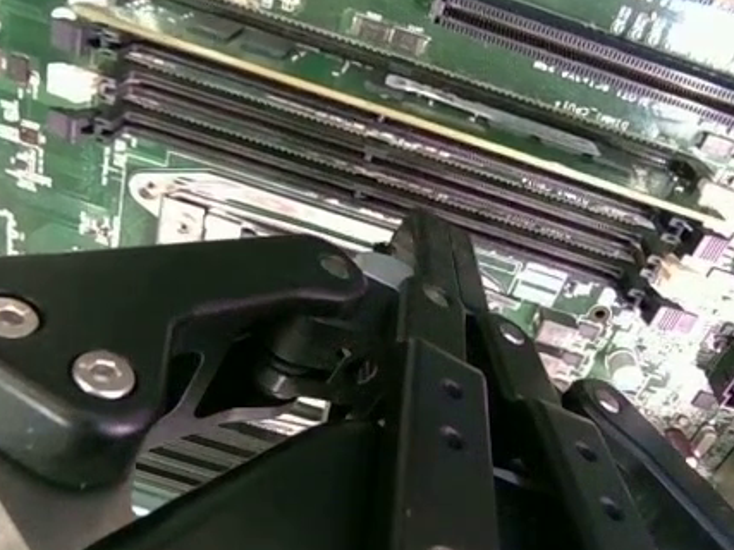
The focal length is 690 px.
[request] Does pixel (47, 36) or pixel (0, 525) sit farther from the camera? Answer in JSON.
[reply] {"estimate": "pixel (47, 36)"}
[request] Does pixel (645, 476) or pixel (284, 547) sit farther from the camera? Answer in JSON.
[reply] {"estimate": "pixel (645, 476)"}
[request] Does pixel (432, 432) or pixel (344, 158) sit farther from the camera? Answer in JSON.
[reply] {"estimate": "pixel (344, 158)"}
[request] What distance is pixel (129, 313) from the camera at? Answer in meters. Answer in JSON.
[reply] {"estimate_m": 0.081}
